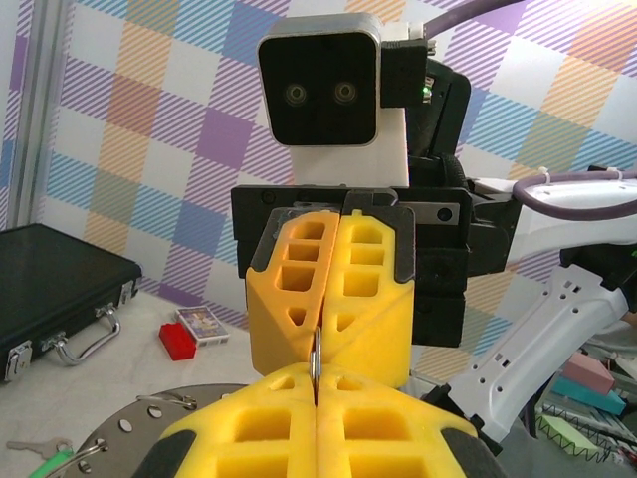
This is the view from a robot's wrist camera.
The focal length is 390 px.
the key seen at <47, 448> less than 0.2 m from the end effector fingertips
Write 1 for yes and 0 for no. 0
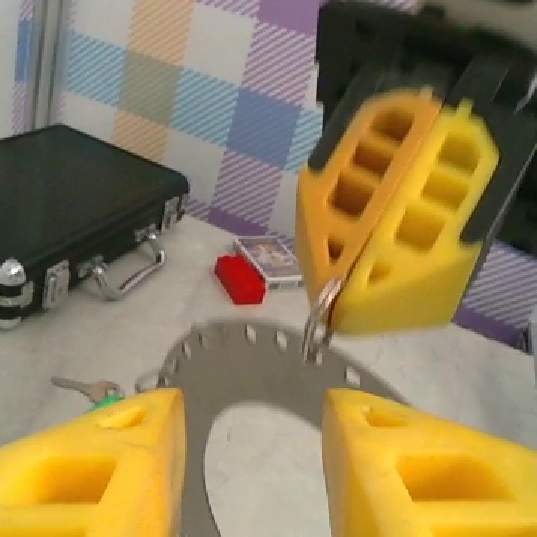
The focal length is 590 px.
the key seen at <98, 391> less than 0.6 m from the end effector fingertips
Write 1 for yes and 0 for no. 1
